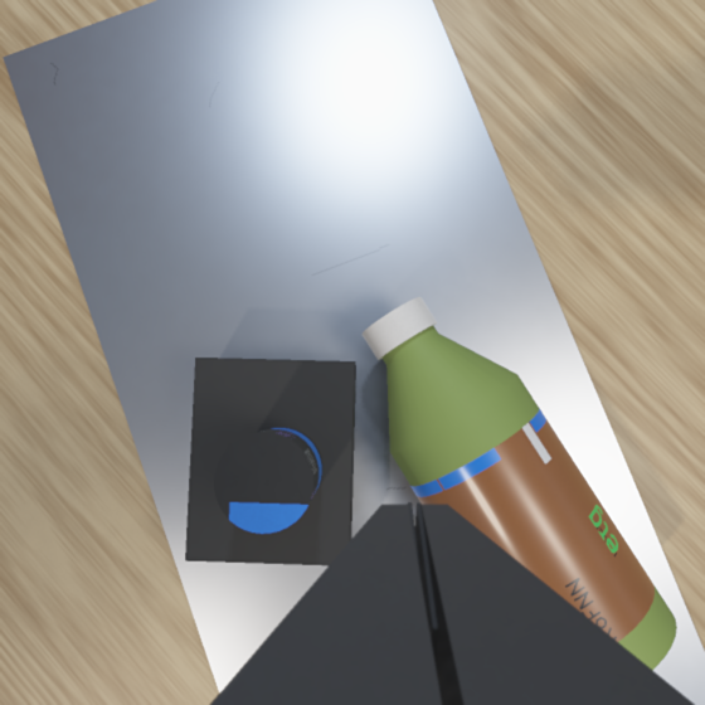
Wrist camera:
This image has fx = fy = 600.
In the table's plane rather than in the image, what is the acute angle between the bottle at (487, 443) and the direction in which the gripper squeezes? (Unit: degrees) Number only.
58

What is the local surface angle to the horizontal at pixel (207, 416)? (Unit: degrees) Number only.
0

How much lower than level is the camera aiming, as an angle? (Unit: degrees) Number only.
85

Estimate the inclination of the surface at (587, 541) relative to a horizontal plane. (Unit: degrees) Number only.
25

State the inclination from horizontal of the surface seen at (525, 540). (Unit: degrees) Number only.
11

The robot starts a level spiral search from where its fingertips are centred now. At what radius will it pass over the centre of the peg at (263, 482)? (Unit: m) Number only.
0.042

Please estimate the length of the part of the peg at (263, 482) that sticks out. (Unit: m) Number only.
0.046

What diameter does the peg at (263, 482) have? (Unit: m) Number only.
0.034

